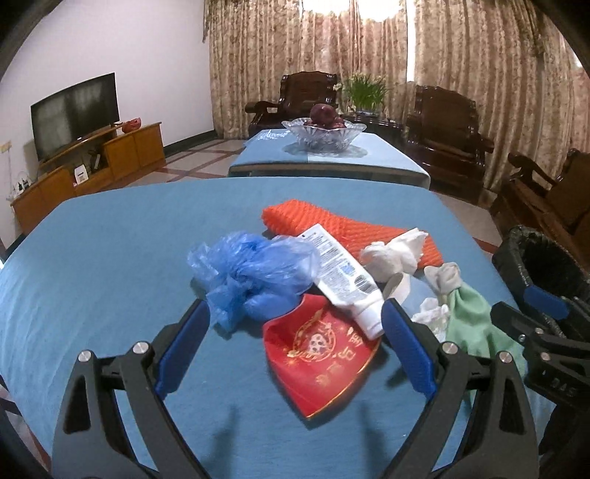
estimated depth of the spot at (317, 78)	2183mm
depth of the spot at (230, 140)	3306mm
farther target (the spot at (160, 146), the spot at (342, 249))	the spot at (160, 146)
the spot at (342, 249) to the spot at (394, 320) dist	129mm
